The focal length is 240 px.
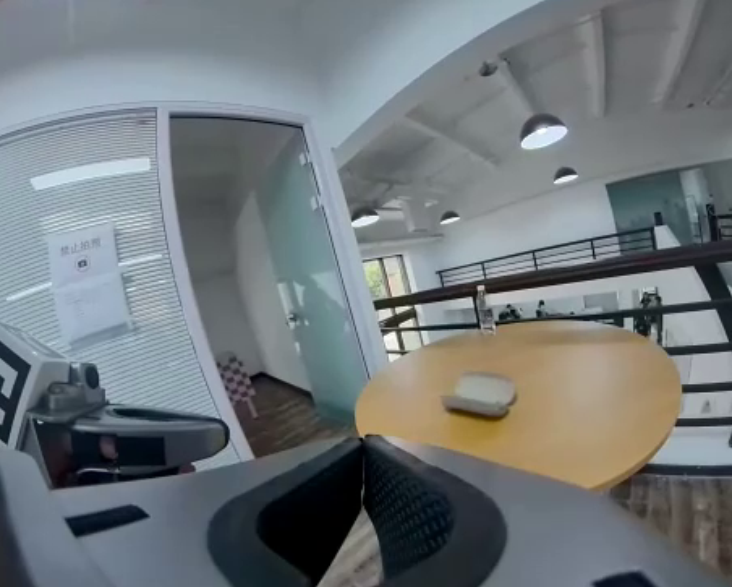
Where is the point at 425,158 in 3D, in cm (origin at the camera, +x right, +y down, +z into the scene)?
(123.3, -287.2, 479.8)

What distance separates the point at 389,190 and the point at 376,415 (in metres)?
5.42

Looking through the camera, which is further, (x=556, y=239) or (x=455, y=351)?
(x=556, y=239)

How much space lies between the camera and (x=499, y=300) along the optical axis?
18.607 ft

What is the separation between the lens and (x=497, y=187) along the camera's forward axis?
553.8 cm

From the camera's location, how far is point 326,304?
5.769ft

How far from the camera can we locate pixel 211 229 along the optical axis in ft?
11.36

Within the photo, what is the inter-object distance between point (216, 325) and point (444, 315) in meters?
6.00

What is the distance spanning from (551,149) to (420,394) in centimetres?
648.3

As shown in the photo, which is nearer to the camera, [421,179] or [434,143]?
[434,143]

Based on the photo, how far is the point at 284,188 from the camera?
73.09 inches

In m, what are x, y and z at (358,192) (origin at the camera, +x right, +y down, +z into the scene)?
(-0.153, -2.108, 4.932)

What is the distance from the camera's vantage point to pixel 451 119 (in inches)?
147.27

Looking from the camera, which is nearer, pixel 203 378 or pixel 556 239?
pixel 203 378

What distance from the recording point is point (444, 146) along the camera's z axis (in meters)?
4.50

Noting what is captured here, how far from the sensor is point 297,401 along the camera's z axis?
8.734 feet

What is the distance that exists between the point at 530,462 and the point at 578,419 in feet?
0.52

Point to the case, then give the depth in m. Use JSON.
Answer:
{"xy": [478, 391], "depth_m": 0.526}
